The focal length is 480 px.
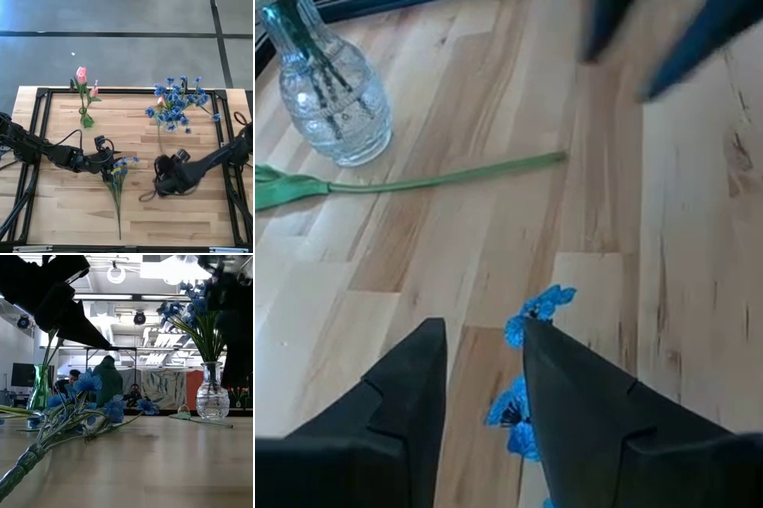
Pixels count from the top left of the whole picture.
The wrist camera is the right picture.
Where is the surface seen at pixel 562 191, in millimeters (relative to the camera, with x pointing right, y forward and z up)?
(31, 302, 38)

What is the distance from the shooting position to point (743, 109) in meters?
0.310

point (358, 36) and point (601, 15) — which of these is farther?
point (358, 36)

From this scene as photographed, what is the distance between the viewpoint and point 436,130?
1.218 ft

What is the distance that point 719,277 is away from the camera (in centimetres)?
24.4

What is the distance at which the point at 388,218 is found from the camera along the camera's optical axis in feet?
1.056

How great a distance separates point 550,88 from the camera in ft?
1.211

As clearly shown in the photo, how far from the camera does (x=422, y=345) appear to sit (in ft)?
0.286

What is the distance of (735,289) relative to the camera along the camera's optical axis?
238 mm

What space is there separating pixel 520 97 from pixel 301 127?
0.541 ft

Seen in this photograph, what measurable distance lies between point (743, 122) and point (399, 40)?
1.104ft

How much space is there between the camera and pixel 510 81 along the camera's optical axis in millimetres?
389

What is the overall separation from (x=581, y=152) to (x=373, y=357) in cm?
18.1

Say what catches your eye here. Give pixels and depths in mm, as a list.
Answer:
- pink flower (323, 182): 355 mm

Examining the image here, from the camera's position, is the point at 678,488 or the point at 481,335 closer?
the point at 678,488

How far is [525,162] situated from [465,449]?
0.611 feet

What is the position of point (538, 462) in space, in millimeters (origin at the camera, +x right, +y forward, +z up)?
(12, 207, -89)

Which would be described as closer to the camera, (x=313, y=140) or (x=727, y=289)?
(x=727, y=289)
